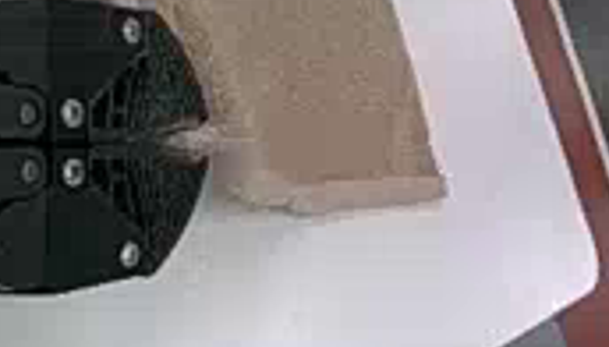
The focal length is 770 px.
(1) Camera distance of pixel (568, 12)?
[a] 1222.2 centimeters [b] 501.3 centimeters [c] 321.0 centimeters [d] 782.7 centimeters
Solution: [c]
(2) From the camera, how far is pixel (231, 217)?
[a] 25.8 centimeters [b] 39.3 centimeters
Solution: [b]
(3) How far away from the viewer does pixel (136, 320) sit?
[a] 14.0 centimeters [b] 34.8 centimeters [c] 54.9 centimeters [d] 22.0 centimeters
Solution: [b]
